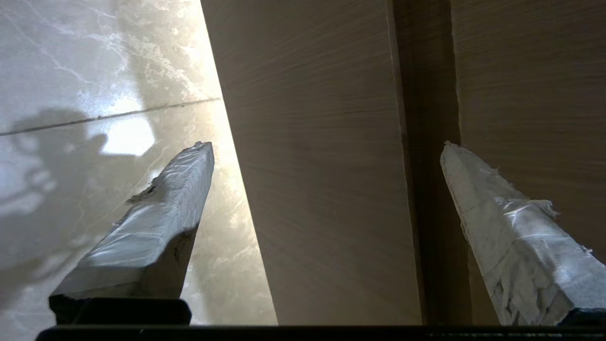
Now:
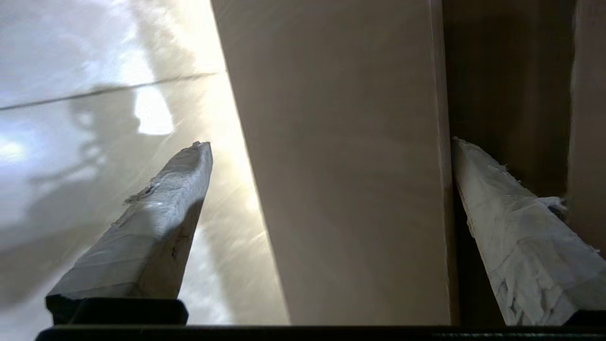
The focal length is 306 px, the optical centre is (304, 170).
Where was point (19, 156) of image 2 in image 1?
out of view
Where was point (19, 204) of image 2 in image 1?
out of view
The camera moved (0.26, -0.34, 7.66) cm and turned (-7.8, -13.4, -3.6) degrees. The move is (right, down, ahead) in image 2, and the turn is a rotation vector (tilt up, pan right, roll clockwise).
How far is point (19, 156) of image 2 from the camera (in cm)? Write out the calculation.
Match in image 1: out of view, so can't triangulate
Estimated depth ~ 30.5 cm
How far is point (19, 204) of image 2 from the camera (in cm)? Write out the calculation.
Match in image 1: out of view, so can't triangulate
Estimated depth ~ 31.3 cm
